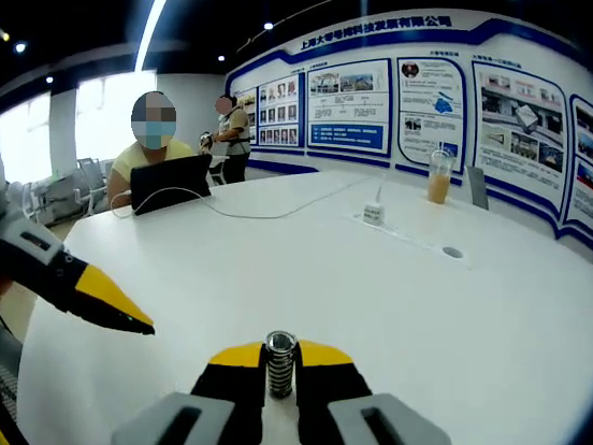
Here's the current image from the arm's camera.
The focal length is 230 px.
farther from camera: the spot at (134, 320) or the spot at (307, 53)? Answer: The spot at (307, 53)
farther from camera: the spot at (338, 120) or the spot at (263, 79)? Answer: The spot at (263, 79)
farther from camera: the spot at (265, 126) or the spot at (291, 305)? Answer: The spot at (265, 126)
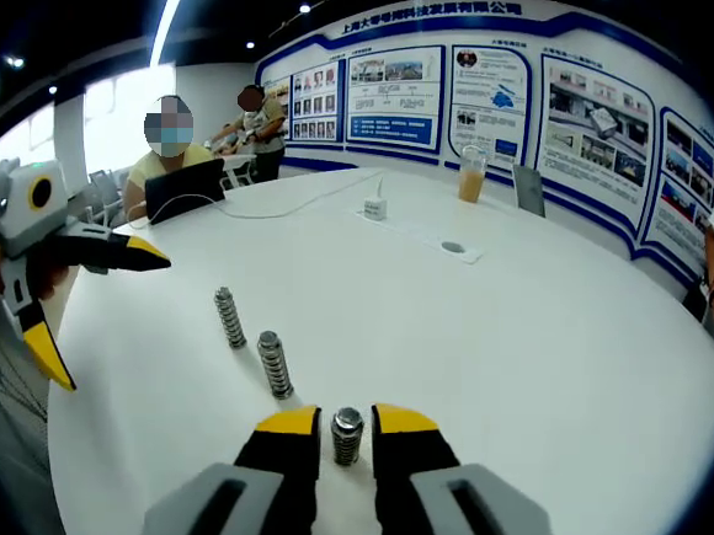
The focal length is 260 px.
farther from camera: the spot at (408, 386) or the spot at (398, 428)? Answer: The spot at (408, 386)
farther from camera: the spot at (379, 119) or the spot at (417, 431)? Answer: The spot at (379, 119)
farther from camera: the spot at (559, 349) or the spot at (509, 114)? Answer: The spot at (509, 114)
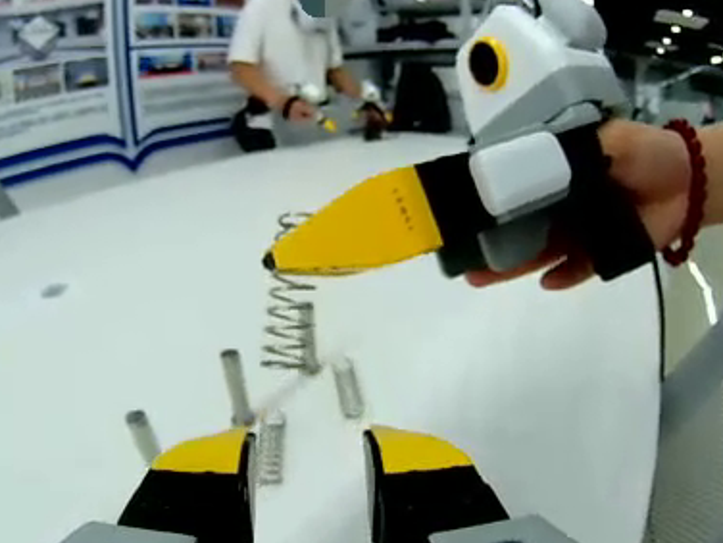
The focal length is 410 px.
farther from camera: the spot at (164, 436) or the spot at (397, 393)? Answer: The spot at (397, 393)
farther from camera: the spot at (35, 91) or the spot at (262, 206)? Answer: The spot at (35, 91)
farther from camera: the spot at (18, 141) or the spot at (222, 195)? Answer: The spot at (18, 141)
